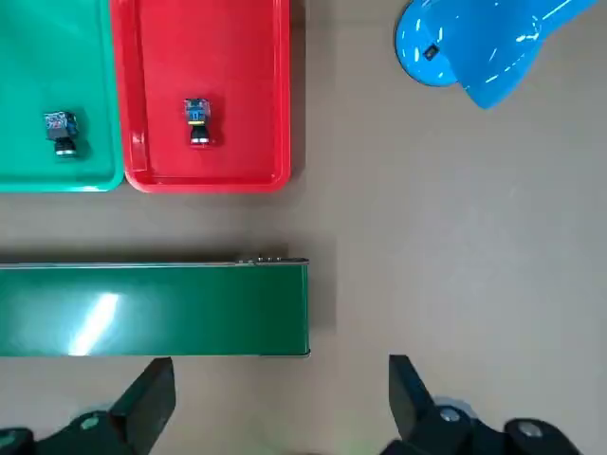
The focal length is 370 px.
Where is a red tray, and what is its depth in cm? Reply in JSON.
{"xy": [220, 51], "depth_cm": 56.9}
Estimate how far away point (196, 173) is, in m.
0.60
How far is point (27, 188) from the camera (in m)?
0.58
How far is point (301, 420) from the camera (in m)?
0.69
